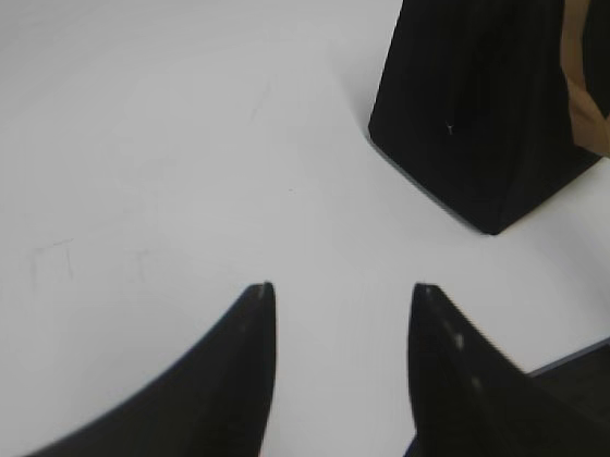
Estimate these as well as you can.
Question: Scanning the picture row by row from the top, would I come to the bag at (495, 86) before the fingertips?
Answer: yes

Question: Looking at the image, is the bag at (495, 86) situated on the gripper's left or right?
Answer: right

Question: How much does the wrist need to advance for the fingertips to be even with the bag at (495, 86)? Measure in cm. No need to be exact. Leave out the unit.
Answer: 26

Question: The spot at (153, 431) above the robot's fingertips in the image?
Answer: no

